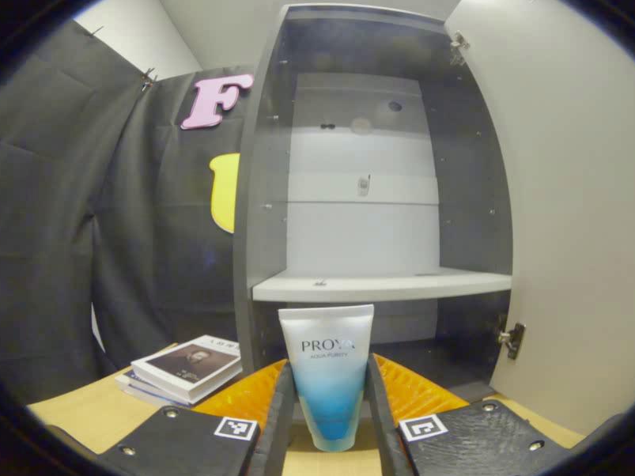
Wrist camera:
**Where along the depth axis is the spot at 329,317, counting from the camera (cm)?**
11.8 centimeters.

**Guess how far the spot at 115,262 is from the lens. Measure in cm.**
59.2 centimeters.

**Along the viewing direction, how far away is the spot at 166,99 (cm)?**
66.0 centimeters.

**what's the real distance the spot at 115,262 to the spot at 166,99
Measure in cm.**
66.3 centimeters.

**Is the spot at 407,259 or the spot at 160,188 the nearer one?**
The spot at 407,259.

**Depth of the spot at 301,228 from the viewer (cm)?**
45.2 centimeters.

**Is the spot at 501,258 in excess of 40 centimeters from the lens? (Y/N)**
N.

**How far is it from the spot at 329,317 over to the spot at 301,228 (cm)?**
34.2 centimeters.

